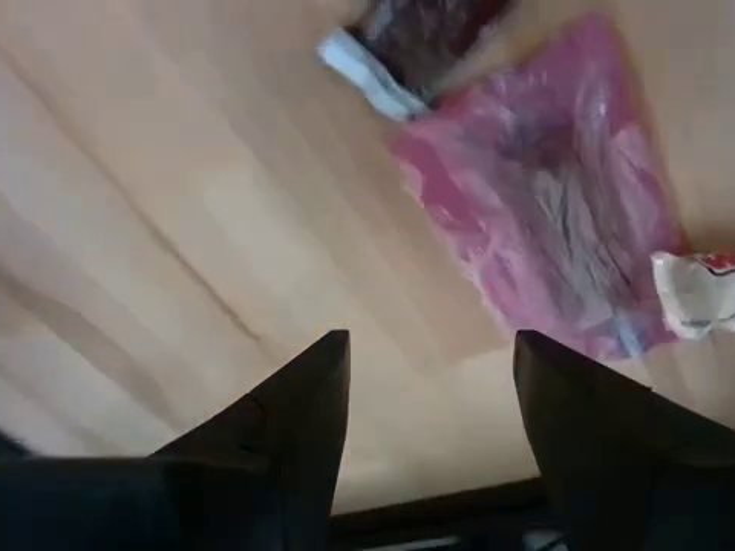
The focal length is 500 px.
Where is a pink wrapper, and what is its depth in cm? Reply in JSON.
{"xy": [530, 166], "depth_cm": 13.4}
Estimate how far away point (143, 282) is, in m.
0.187
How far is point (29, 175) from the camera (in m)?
0.165
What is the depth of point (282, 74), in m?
0.134
